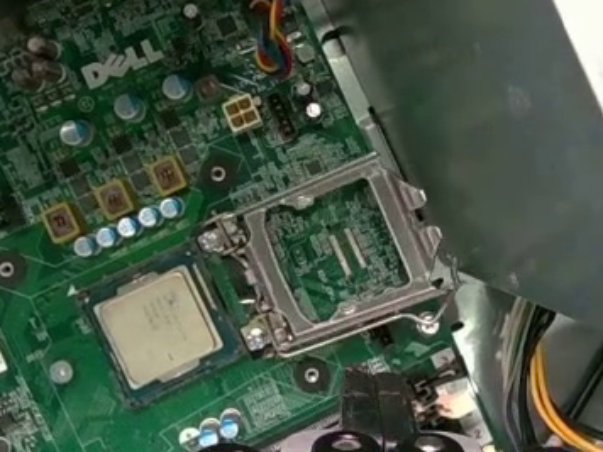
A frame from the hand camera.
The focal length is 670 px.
Query: Which is closer to where the photo was taken from, the spot at pixel (x=505, y=0) or the spot at pixel (x=304, y=7)? Use a full sentence.
Result: The nearer to the camera, of the spot at pixel (x=505, y=0) and the spot at pixel (x=304, y=7), is the spot at pixel (x=505, y=0).
Query: Which is closer to where the photo was taken from, the spot at pixel (x=536, y=151) or the spot at pixel (x=292, y=266)? Use a full sentence.
Result: The nearer to the camera, of the spot at pixel (x=536, y=151) and the spot at pixel (x=292, y=266), is the spot at pixel (x=536, y=151).
Query: How much distance separates the camera from the cpu @ (x=154, y=325)? Report lengths in m. Use a full sentence.
Result: Relative to the camera, the cpu @ (x=154, y=325) sits at a depth of 0.222 m.
